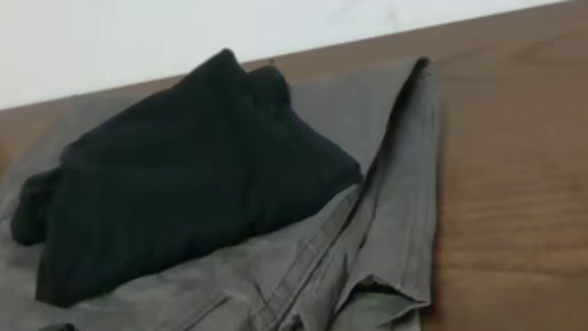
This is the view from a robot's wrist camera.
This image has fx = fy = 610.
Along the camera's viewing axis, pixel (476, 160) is 39.3 centimetres out.
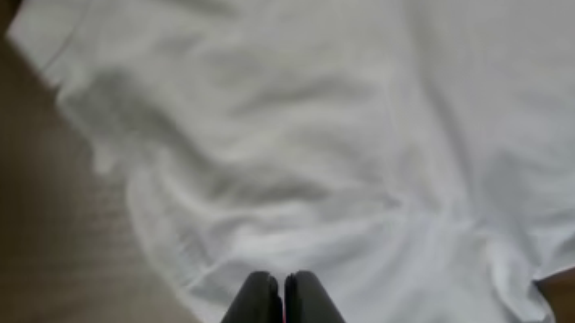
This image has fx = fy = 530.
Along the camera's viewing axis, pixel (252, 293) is 8.4 centimetres out.
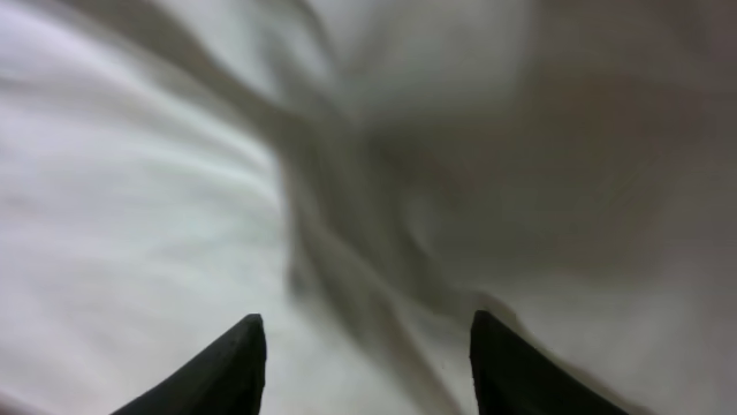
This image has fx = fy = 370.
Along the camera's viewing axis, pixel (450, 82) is 10.1 centimetres out.
